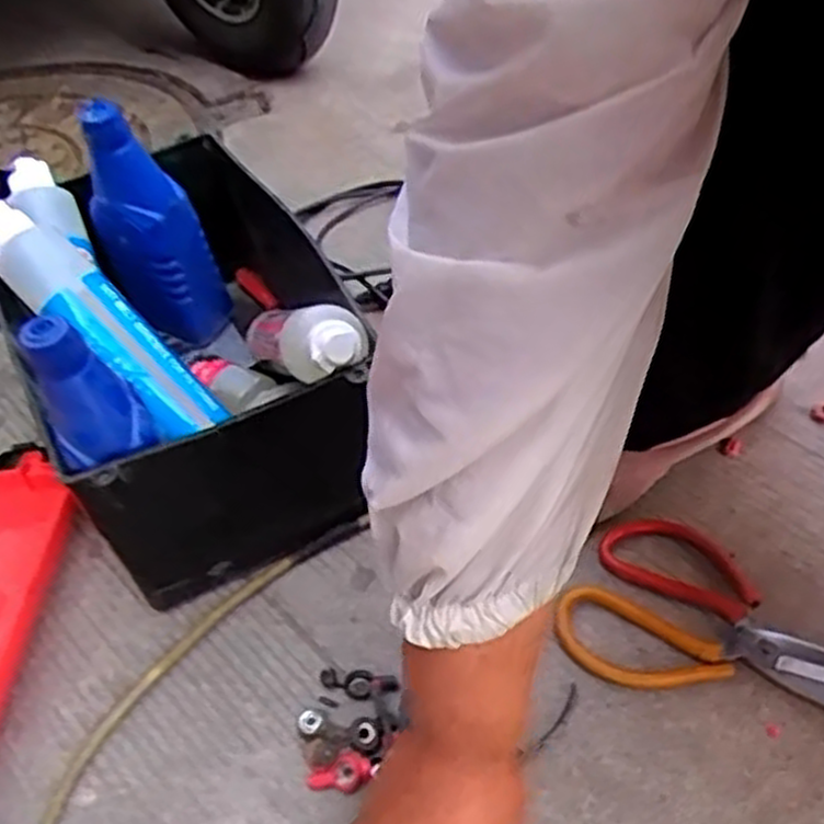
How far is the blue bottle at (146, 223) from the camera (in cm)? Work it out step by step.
Opposite edges: (86, 101), (204, 347)
True size ≈ 21.0 cm
Size in the image = √((204 - 86)² + (347 - 101)²) = 273 px
Focal length ≈ 860 px
Distance = focal length · true size / size in the image = 860 · 21.0 / 273 = 66.2 cm
